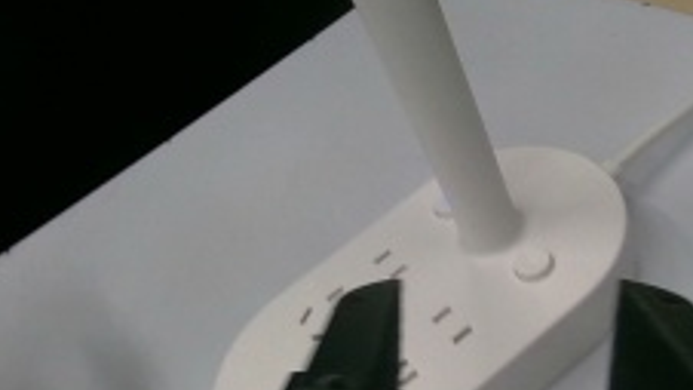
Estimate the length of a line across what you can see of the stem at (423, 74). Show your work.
True size ≈ 2.1 cm
Opposite edges: (394, 88), (458, 59)
Apparent size = sqrt((458 - 394)^2 + (88 - 59)^2) = 70 px
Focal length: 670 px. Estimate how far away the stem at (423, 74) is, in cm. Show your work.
Distance = focal length * true size / apparent size = 670 * 2.1 / 70 = 20.1 cm
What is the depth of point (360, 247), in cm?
28.0
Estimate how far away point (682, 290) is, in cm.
24.9
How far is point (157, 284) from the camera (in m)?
0.36
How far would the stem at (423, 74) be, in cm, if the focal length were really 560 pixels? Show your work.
Distance = focal length * true size / apparent size = 560 * 2.1 / 70 = 16.8 cm
